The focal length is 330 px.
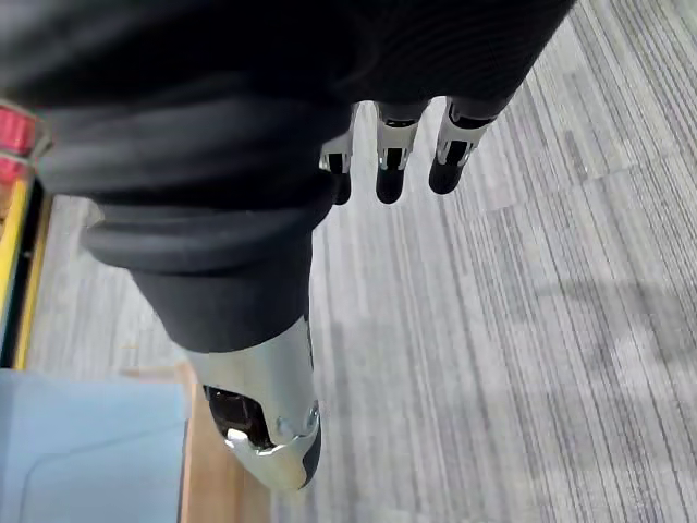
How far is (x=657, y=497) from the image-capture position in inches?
15.50

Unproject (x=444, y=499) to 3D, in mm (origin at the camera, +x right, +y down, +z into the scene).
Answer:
(162, 353, 520)

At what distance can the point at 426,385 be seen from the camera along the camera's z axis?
56.9cm

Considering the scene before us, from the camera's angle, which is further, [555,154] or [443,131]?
[555,154]

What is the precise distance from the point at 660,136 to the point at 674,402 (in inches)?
14.27

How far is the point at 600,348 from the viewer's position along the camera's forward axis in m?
0.46

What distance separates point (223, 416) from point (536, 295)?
53.8cm

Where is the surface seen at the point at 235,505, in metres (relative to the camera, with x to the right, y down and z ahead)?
(-0.210, 0.458, 0.658)

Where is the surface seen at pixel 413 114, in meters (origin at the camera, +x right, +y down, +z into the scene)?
(0.023, -0.052, 0.108)

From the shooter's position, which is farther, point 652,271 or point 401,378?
point 401,378

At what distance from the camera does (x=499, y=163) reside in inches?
22.69

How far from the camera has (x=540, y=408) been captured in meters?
0.47

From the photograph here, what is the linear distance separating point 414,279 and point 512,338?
0.19 meters

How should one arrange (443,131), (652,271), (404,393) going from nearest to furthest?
(443,131) → (652,271) → (404,393)

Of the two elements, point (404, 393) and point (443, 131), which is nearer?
point (443, 131)

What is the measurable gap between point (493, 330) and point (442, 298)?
0.10m

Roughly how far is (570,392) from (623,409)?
60 millimetres

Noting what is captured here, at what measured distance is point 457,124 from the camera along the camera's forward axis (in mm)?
114

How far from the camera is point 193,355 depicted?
0.07 metres

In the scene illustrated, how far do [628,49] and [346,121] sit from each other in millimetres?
699

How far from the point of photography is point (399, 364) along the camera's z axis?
0.60m

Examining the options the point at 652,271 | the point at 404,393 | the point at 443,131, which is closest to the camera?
the point at 443,131

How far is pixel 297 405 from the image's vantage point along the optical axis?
3.25 inches
